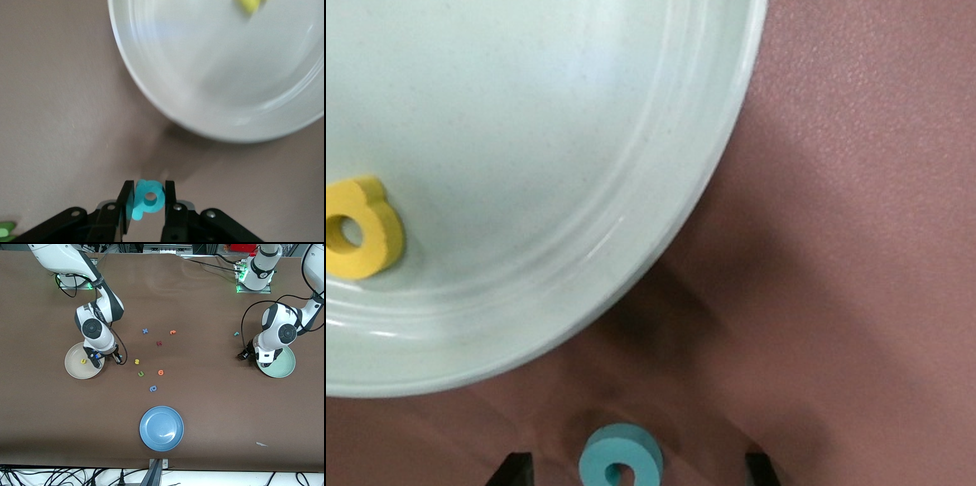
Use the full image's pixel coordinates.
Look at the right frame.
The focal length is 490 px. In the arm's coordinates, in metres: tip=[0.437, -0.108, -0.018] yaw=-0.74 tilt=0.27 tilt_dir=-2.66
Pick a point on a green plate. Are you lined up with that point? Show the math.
Green plate: at (677, 184)
Going straight down, the gripper lands at: (637, 473)
Error right in the image: about 0.017 m
Error up in the image: about 0.100 m
Image right, in the arm's axes = (cos(yaw), sin(yaw)) = (cos(-0.74), sin(-0.74)) = (0.738, -0.674)
Image up, in the arm's axes = (-sin(yaw), cos(yaw)) = (0.674, 0.738)
Move = error right * image right + error up * image up = 0.017 * (0.738, -0.674) + 0.100 * (0.674, 0.738) = (0.080, 0.062) m
Goal = tip + move = (0.437, -0.108) + (0.080, 0.062) = (0.517, -0.046) m
Distance to move = sqrt(0.080^2 + 0.062^2) = 0.101 m
Lined up (within 0.02 m)? 0.101 >= 0.02, so no
